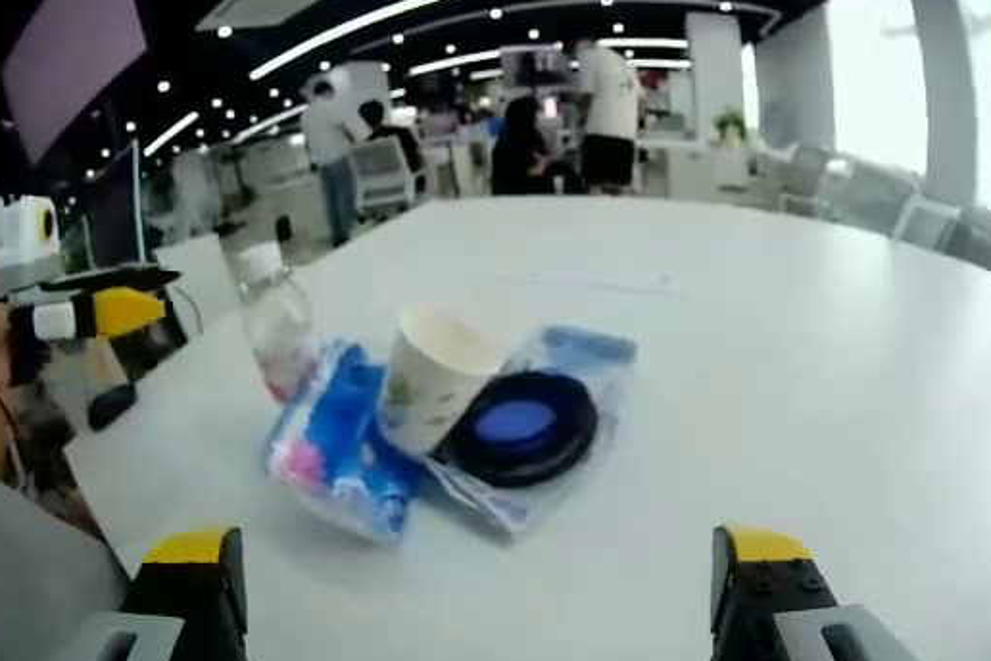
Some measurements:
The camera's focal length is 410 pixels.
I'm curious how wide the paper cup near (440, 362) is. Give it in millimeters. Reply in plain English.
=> The paper cup near (440, 362) is roughly 60 millimeters across.
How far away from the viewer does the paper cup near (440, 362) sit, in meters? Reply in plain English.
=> The paper cup near (440, 362) appears at a camera distance of 0.246 meters.
